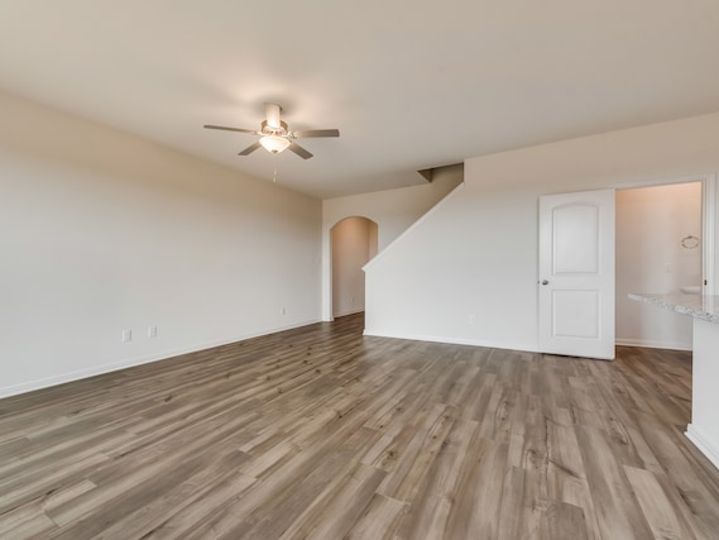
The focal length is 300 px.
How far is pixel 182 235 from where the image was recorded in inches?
155

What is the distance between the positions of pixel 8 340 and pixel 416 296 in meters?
4.65

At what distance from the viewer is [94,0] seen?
65.6 inches

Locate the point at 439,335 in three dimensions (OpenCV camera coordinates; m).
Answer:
(1.19, 1.01, 4.71)

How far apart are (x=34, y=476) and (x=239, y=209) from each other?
3.83 m

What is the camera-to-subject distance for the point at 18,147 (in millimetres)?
2587

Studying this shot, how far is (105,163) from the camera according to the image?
3169 millimetres

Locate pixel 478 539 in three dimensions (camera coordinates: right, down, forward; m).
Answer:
(0.48, 1.11, 1.28)

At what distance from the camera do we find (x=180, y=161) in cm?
390

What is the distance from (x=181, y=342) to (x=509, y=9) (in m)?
4.61

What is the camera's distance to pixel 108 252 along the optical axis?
10.5ft

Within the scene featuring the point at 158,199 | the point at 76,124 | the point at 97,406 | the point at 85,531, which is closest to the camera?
the point at 85,531

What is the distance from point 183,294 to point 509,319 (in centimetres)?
444

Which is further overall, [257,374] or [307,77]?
[257,374]

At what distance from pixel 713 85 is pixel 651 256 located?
238 centimetres

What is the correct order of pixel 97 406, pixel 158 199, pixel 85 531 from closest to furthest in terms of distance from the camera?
pixel 85 531 < pixel 97 406 < pixel 158 199

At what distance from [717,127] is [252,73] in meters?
4.66

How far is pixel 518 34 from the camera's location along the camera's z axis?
6.83ft

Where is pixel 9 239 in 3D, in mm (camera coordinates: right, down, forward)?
(-3121, -268, 2527)

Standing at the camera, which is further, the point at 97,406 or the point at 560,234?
the point at 560,234

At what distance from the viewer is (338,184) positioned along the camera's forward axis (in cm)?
556

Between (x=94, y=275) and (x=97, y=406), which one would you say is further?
(x=94, y=275)

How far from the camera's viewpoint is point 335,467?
1.72m
